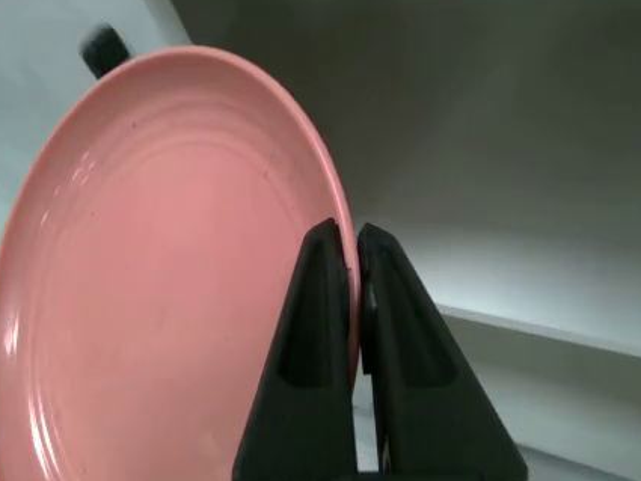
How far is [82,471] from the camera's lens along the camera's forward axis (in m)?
0.17

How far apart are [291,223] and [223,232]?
0.090 ft

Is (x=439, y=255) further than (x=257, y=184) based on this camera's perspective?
Yes

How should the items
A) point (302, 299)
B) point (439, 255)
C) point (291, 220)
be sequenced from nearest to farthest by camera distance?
point (302, 299) → point (291, 220) → point (439, 255)

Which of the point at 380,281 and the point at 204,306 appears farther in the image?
the point at 204,306

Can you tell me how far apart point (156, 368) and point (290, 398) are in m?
0.10

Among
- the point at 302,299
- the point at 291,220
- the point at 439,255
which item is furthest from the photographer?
the point at 439,255

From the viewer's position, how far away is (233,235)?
0.494 feet

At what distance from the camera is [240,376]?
0.14 meters

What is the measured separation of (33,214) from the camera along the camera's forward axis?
0.19 meters

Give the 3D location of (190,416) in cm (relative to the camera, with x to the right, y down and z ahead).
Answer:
(-4.0, 5.5, 15.0)

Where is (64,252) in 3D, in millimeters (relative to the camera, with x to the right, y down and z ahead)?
(-100, 5, 190)

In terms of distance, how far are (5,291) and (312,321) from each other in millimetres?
158

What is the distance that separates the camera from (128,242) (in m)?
0.17

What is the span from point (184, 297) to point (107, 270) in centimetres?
4.0

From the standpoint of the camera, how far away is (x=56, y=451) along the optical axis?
0.582 ft

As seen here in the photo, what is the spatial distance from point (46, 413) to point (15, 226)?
7.3 centimetres

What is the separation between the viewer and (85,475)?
0.555 feet

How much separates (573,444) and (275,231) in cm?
50.9

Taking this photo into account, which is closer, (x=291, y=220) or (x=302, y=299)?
(x=302, y=299)

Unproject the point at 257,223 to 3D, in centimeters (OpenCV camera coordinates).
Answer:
(-1.9, -0.5, 14.5)

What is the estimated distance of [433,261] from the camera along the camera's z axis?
1.261 feet

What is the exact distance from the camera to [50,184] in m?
0.19
